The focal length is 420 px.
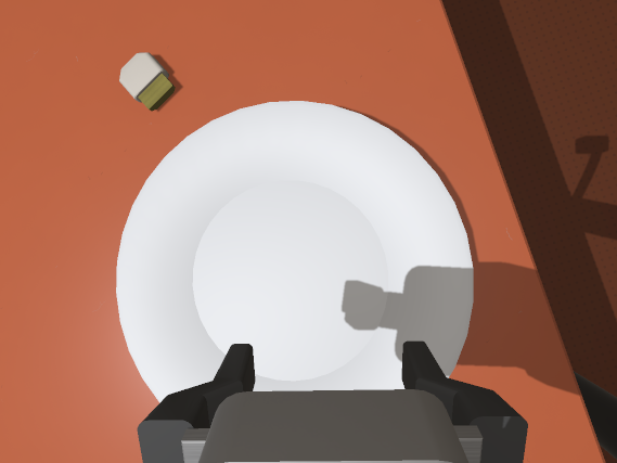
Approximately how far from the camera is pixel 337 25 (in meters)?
0.286

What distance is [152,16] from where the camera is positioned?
30.8 centimetres

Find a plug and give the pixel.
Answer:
(146, 80)

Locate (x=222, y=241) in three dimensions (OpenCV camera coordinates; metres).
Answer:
(-0.058, 0.007, 0.287)

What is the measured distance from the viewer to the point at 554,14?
1073 millimetres

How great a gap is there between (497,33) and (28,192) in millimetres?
1146

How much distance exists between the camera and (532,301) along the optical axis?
0.257m

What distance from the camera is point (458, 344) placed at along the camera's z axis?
0.812ft

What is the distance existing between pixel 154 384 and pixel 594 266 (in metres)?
1.096

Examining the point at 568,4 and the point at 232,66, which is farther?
the point at 568,4

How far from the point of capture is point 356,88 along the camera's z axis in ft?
0.923

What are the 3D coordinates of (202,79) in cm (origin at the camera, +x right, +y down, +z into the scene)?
(-7.5, -10.6, 30.0)

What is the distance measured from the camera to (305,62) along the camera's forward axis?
28.8cm

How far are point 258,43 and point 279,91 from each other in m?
0.037

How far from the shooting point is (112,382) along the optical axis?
300 mm

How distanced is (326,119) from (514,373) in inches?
7.65

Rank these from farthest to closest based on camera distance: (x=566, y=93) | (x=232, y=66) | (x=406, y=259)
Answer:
(x=566, y=93), (x=232, y=66), (x=406, y=259)

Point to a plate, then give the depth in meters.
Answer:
(293,255), 0.279 meters

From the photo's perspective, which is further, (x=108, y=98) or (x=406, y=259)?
(x=108, y=98)
